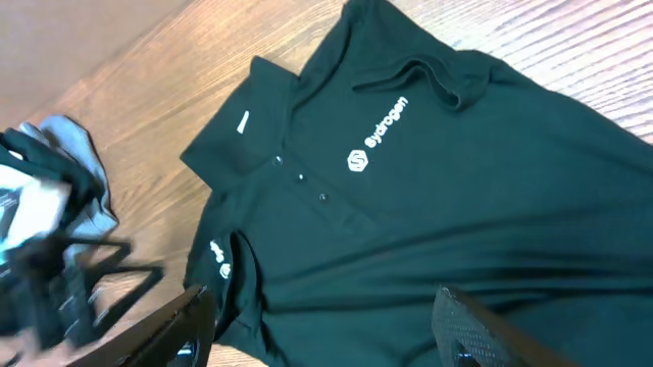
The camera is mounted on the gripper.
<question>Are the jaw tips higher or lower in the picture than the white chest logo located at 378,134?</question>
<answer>The jaw tips are lower in the picture.</answer>
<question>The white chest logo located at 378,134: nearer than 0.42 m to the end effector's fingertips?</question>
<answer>yes</answer>
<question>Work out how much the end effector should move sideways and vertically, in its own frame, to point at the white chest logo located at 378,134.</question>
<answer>It's 0.058 m right and 0.032 m down in the gripper's frame.</answer>
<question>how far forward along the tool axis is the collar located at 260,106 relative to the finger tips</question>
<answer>Estimated 0.366 m.</answer>
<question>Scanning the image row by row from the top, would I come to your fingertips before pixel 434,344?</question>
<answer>Yes.</answer>
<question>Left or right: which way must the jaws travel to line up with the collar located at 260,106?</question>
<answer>Confirmed: left.</answer>
